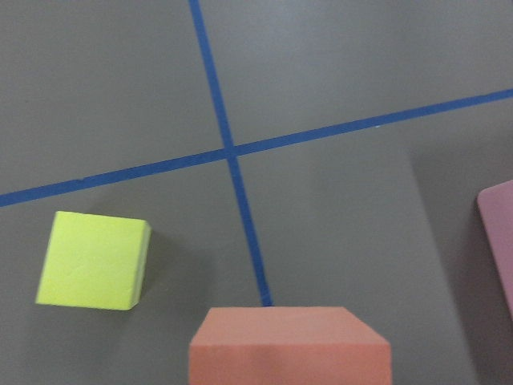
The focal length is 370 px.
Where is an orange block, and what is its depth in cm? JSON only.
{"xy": [243, 345], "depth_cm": 11.0}
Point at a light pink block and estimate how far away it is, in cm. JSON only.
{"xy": [494, 200], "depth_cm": 37.4}
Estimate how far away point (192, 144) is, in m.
0.35
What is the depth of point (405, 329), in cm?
35.7
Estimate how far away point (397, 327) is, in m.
0.36
